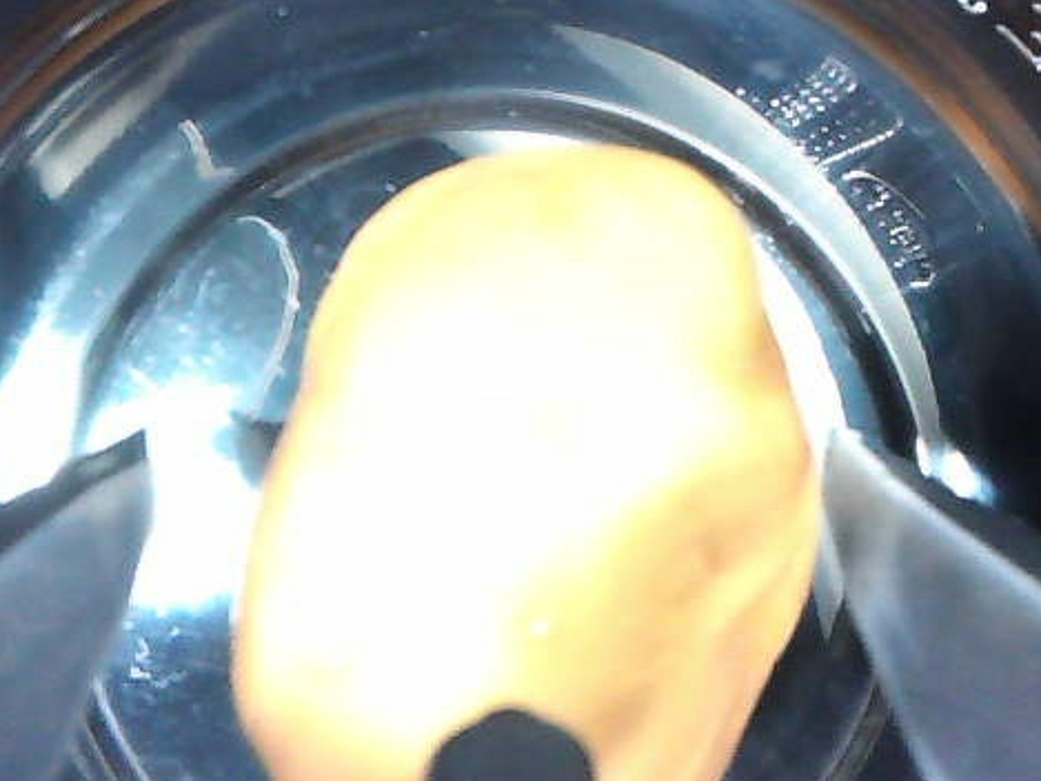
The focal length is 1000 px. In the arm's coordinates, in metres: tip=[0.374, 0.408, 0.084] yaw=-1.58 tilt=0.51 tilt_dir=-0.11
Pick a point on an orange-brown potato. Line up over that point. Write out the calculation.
Orange-brown potato: pixel (533, 464)
Spot straight below the gripper: (493, 451)
Offset right in the picture ≈ 0.001 m
Offset up in the picture ≈ 0.001 m
Picture right, in the arm's axes = (cos(yaw), sin(yaw)) = (cos(-1.58), sin(-1.58)) = (-0.009, -1.000)
Picture up, in the arm's axes = (-sin(yaw), cos(yaw)) = (1.000, -0.009)
Move = offset right * picture right + offset up * picture up = 0.001 * (-0.009, -1.000) + 0.001 * (1.000, -0.009) = (0.001, -0.001) m
Goal = tip + move = (0.374, 0.408) + (0.001, -0.001) = (0.375, 0.407) m
Distance to move = sqrt(0.001^2 + (-0.001)^2) = 0.001 m
Lined up before moving (within 0.02 m)? 0.001 < 0.02, so yes
